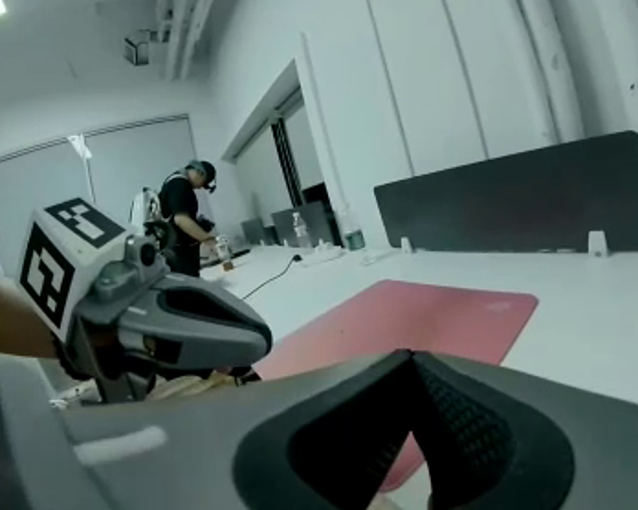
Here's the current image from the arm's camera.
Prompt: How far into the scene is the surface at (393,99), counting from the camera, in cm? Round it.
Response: 85

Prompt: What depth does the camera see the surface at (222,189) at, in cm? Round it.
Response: 305

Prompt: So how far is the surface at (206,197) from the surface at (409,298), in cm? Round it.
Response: 287

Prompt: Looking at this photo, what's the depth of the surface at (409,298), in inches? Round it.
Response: 24

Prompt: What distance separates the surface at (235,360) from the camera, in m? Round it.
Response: 0.21

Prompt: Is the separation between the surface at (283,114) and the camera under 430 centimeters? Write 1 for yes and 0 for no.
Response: 1

